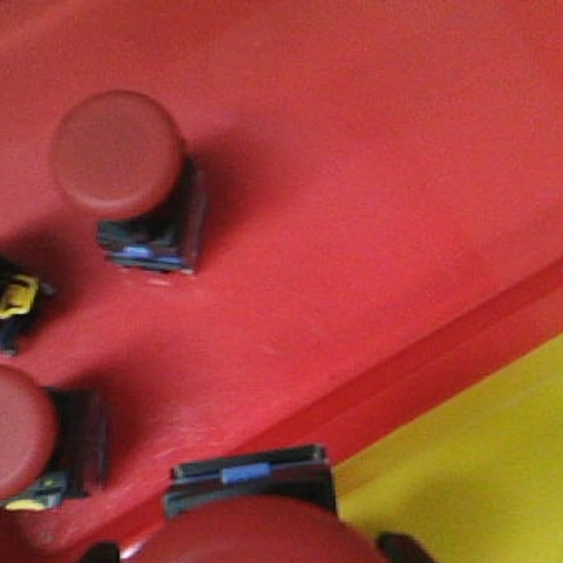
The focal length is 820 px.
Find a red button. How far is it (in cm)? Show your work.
Location: (115, 148)
Opposite edges: (72, 200), (164, 108)
Size in the image = sqrt((164 - 72)^2 + (200 - 108)^2) = 130 px
Physical size ≈ 3.8 cm
Depth = focal length * physical size / size in the image = 820 * 3.8 / 130 = 24.0 cm
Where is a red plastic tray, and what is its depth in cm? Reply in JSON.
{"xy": [444, 178], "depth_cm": 30.5}
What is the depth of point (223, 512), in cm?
9.1
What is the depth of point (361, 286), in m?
0.301
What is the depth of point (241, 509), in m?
0.091
